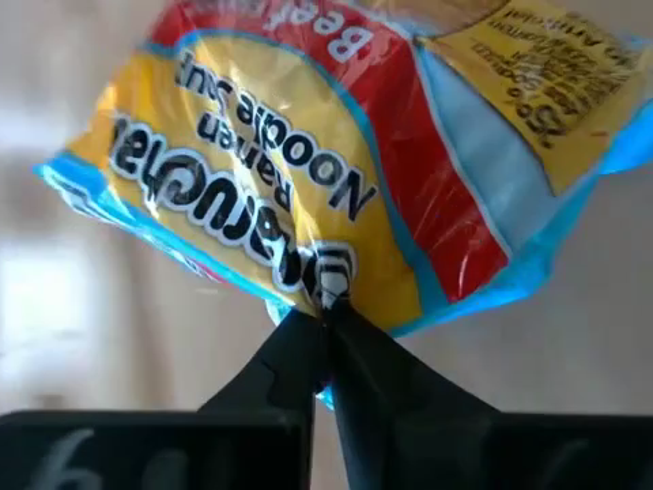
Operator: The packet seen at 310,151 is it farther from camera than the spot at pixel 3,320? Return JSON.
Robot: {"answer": false}
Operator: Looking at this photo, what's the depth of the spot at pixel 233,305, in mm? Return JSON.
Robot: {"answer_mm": 149}
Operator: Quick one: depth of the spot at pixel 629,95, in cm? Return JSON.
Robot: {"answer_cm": 10.4}
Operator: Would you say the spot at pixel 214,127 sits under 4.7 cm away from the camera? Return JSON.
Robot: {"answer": false}
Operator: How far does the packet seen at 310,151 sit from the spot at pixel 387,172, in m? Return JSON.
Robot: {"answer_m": 0.019}
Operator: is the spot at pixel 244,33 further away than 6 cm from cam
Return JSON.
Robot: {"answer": true}
